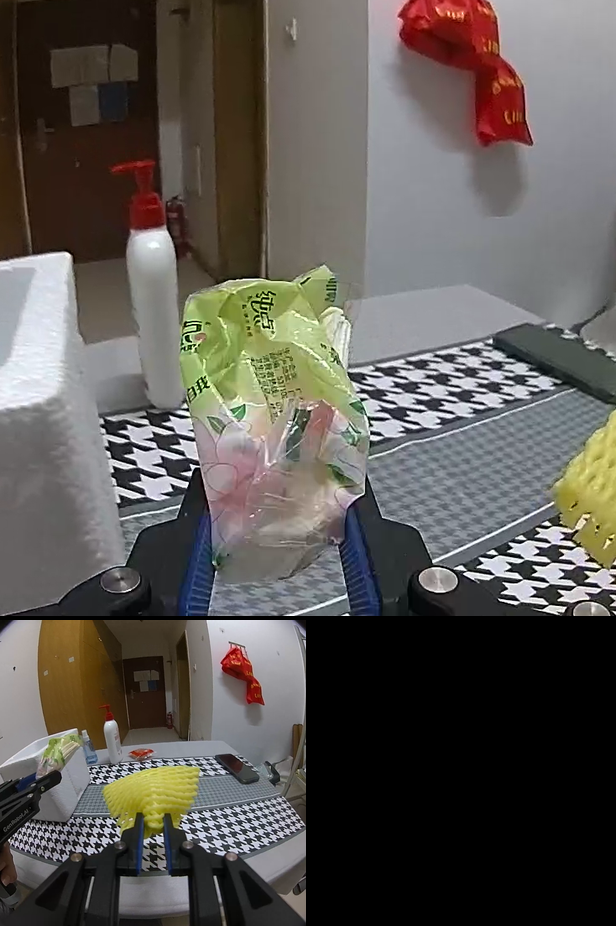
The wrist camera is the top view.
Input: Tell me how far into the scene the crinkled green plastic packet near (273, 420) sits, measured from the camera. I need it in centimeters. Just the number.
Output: 11.1
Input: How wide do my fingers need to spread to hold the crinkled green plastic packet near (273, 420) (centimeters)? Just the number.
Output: 3.8
